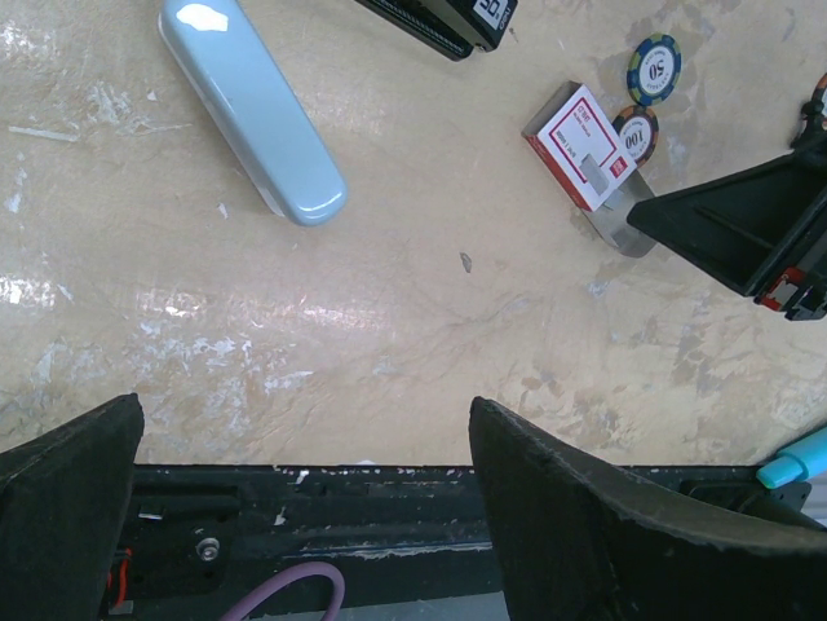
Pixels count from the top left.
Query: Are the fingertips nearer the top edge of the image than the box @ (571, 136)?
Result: no
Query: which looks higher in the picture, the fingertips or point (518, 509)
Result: the fingertips
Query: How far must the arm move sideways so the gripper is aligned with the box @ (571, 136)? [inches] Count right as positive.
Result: +6
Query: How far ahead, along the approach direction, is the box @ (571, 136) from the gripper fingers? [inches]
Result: 8
